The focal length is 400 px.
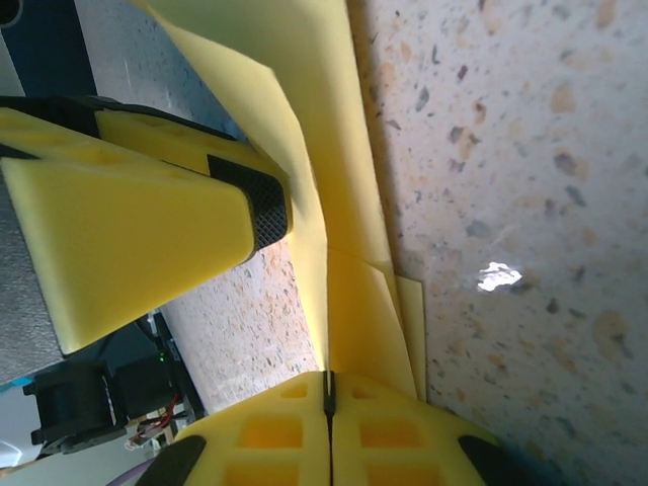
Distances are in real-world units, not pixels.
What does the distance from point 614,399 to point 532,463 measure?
0.75 inches

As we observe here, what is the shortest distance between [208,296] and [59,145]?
165mm

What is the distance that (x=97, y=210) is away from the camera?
0.221ft

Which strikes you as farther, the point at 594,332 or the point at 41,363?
the point at 41,363

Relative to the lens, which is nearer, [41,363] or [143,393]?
[41,363]

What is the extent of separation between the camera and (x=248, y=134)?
0.335 feet

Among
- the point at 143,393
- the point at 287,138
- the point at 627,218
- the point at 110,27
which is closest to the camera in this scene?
the point at 627,218

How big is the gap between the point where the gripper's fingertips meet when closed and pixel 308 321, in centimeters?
2.1

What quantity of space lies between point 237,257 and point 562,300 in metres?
0.058

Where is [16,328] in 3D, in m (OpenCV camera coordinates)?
(-0.055, 0.015, 0.070)

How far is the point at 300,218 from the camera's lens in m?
0.095

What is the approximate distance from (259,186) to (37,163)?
0.044 metres

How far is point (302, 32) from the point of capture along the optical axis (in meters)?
0.071

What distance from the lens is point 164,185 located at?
7.2cm

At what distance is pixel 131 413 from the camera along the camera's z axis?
0.433m

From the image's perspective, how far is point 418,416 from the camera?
69 mm

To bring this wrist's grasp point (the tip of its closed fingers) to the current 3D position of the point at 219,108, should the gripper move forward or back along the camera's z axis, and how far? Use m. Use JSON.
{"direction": "forward", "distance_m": 0.042}

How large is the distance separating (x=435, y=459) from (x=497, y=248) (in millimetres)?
32

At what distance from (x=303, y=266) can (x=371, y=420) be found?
0.042 meters

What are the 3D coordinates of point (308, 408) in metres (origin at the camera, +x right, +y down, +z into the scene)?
(-0.003, 0.029, 0.072)

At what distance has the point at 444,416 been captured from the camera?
68 mm

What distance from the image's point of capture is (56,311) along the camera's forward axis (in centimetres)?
6.8

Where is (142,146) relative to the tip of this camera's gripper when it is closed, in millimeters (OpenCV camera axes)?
(-51, -62, 14)

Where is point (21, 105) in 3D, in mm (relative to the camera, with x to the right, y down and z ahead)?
(-80, -37, 104)

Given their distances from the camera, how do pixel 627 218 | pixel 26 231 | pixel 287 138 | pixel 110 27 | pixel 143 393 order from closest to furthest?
1. pixel 627 218
2. pixel 26 231
3. pixel 287 138
4. pixel 110 27
5. pixel 143 393

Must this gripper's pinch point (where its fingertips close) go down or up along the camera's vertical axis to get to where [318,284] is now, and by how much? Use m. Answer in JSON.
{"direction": "up", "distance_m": 0.026}

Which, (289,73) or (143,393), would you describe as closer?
(289,73)
